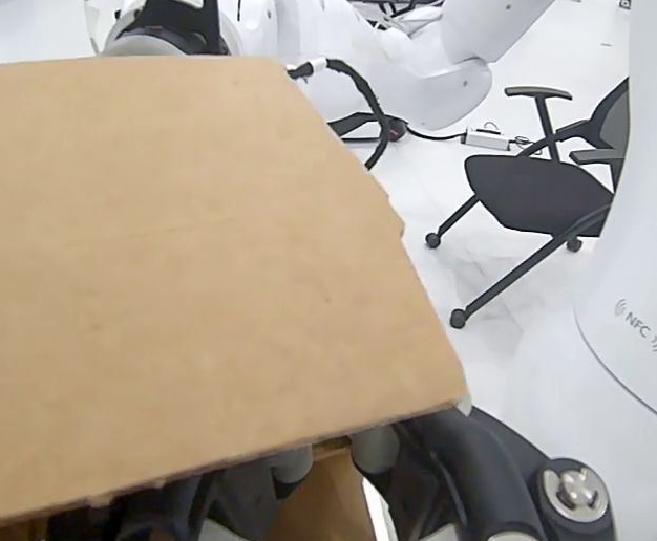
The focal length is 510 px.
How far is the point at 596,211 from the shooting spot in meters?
1.405

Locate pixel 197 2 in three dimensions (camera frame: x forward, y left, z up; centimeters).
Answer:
(24.7, 6.7, 13.7)

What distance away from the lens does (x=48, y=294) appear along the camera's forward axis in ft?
0.215

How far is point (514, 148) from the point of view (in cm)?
270.5

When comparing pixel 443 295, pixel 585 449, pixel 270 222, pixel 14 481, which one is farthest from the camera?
pixel 443 295

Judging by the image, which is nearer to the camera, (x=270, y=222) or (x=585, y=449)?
(x=270, y=222)

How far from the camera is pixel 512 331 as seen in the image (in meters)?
1.622

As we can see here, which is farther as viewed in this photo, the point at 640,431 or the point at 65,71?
the point at 640,431

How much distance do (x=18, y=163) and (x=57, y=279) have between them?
0.114 feet

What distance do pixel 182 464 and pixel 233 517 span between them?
31 mm

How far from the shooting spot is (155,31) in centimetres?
24.0

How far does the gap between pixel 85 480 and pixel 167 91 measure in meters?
0.089

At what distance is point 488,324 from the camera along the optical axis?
1632 mm

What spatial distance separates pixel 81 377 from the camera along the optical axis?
0.057 metres

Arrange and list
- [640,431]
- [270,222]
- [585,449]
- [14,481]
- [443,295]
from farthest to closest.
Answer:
[443,295] > [585,449] > [640,431] > [270,222] > [14,481]

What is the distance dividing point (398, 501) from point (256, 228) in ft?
0.180

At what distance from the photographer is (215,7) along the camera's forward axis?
248mm

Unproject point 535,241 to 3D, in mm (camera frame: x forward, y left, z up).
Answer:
(2064, -853, 118)

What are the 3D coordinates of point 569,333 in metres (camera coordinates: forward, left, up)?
(0.357, -0.170, -0.045)

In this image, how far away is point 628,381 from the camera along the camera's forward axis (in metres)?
0.304

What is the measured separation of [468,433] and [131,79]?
0.345 feet

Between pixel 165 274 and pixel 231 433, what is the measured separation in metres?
0.026

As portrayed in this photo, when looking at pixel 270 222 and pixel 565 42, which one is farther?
pixel 565 42
